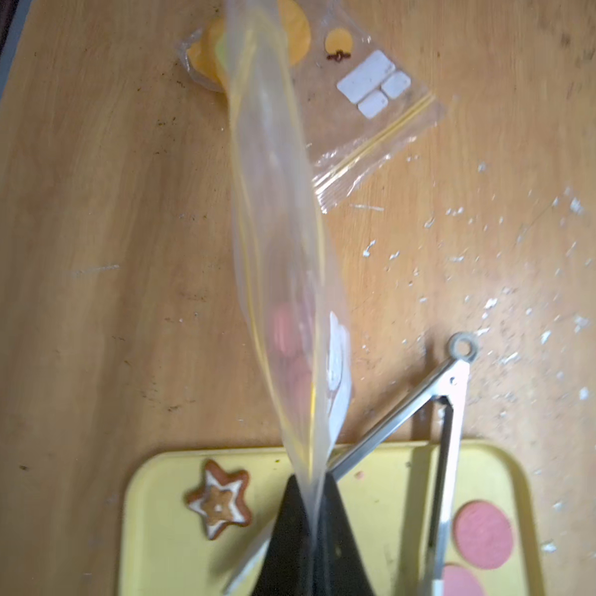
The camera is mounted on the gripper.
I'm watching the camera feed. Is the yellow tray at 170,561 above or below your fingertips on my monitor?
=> Below
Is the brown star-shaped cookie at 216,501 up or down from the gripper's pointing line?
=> Down
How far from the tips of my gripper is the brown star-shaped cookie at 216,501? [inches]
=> 7.9in
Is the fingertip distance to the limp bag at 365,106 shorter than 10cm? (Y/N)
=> N
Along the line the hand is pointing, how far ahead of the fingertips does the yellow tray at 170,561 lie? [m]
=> 0.081m
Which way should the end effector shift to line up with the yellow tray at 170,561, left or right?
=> Left
